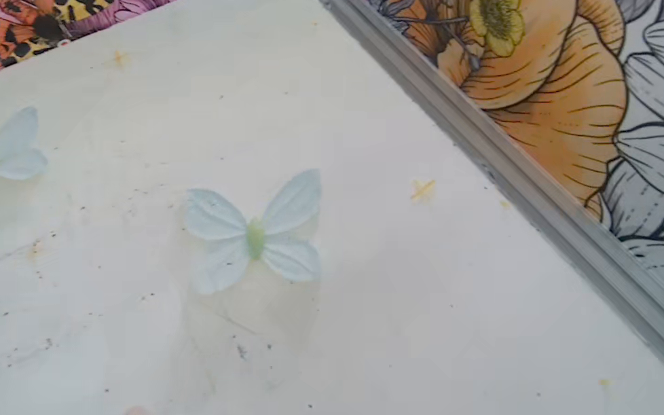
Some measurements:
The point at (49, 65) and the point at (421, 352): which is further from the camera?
the point at (49, 65)

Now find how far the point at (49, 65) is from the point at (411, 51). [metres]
0.357 meters

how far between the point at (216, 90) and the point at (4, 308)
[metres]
0.222 meters

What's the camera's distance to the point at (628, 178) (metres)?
0.334 meters

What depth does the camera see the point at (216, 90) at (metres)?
0.390 meters

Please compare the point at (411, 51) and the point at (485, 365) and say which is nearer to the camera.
the point at (485, 365)

